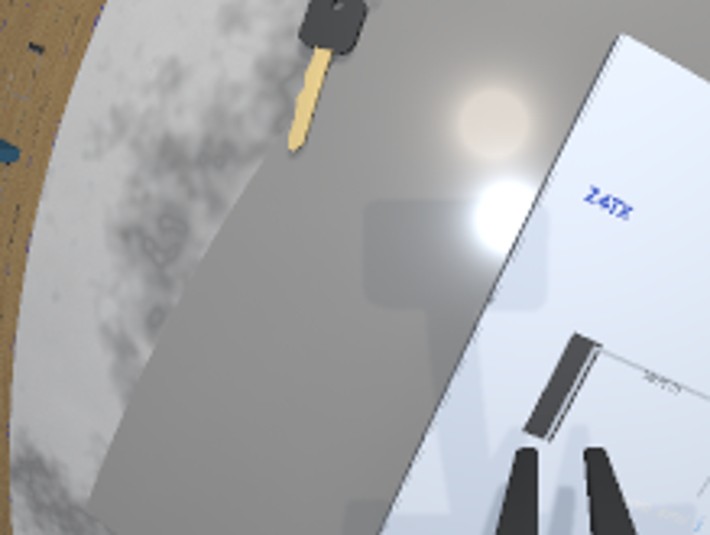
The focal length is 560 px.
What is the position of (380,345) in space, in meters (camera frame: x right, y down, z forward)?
(0.008, 0.026, 0.186)

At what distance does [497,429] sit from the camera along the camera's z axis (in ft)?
0.555

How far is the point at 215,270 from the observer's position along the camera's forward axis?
0.195m

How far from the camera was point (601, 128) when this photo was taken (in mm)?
149

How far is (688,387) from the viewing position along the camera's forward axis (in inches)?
6.05

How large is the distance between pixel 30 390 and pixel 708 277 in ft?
0.904

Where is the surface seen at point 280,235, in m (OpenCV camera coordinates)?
(-0.025, -0.011, 0.188)

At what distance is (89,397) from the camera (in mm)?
219

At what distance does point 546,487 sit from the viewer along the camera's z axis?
16.9 cm

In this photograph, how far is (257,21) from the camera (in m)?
0.181

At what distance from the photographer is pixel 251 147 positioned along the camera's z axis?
0.614 feet

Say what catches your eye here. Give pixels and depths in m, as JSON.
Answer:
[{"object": "key", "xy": [325, 40], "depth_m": 0.172}, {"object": "book", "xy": [653, 342], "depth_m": 0.154}]
